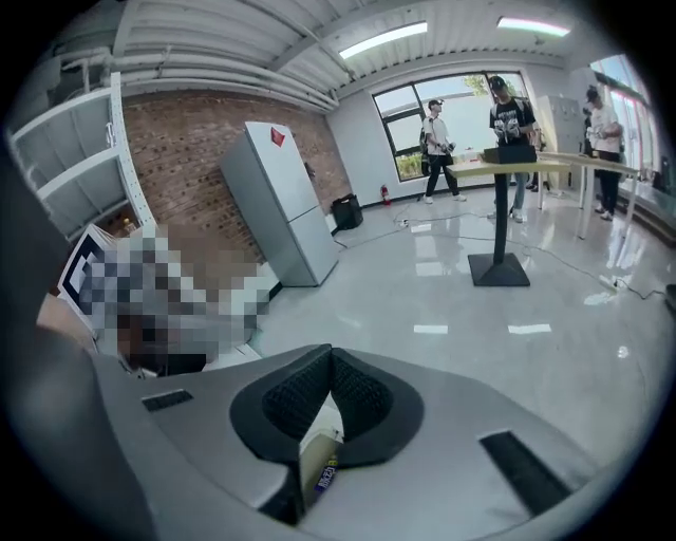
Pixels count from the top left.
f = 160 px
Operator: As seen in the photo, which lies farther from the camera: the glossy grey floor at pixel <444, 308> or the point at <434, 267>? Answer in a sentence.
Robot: It's the point at <434, 267>.
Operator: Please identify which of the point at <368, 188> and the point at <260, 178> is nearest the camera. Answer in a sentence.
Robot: Pretty sure it's the point at <260, 178>.
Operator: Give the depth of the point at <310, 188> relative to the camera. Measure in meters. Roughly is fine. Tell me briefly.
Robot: Estimated at 1.4 metres.
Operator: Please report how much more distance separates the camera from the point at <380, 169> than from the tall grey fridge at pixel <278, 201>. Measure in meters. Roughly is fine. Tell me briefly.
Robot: Close to 2.1 metres.
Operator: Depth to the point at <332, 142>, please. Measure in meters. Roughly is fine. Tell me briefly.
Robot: About 3.0 metres from the camera.
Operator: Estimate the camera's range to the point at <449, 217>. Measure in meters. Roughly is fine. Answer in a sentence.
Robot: I'd say 1.8 metres.
